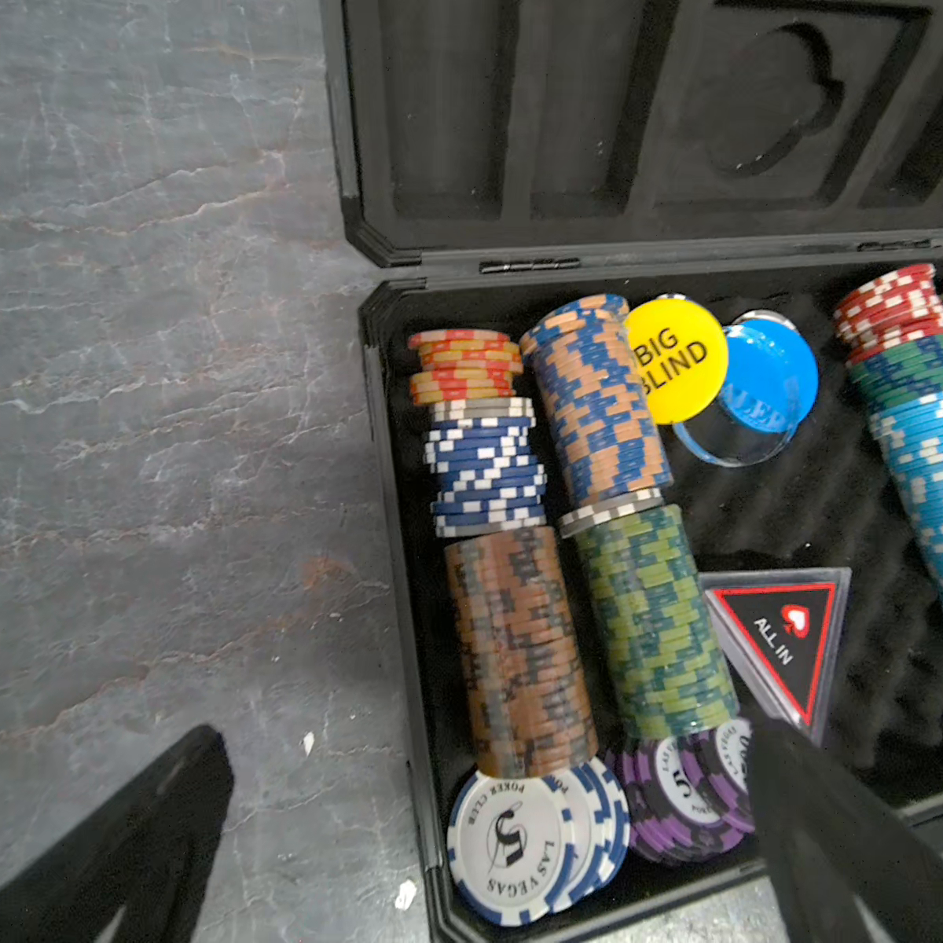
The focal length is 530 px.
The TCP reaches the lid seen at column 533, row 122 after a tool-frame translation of 1.7 cm right, 10.2 cm up and 14.7 cm forward.
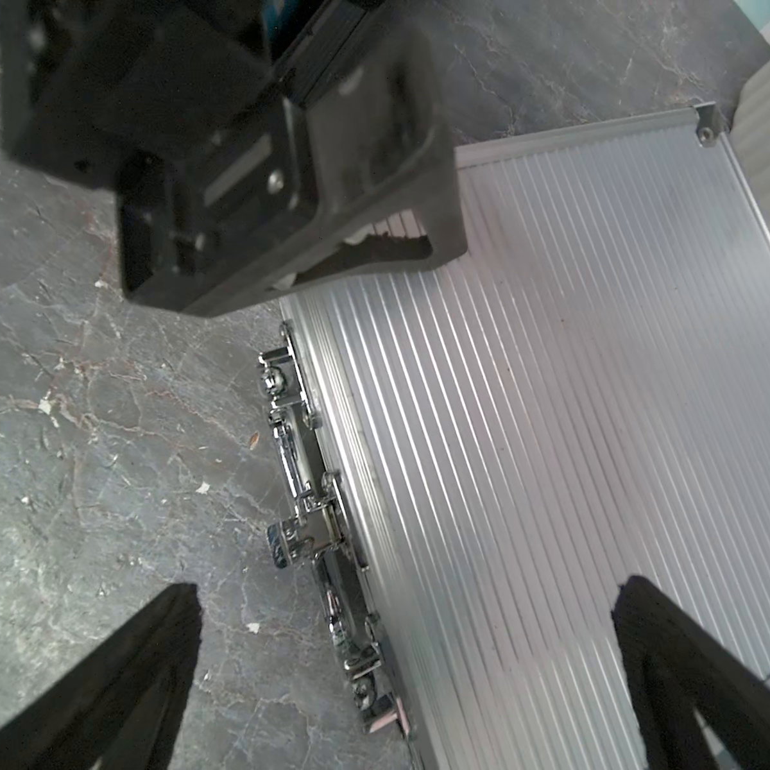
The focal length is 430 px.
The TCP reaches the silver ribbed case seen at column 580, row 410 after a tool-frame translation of 6.2 cm right, 0.9 cm up and 7.0 cm forward.
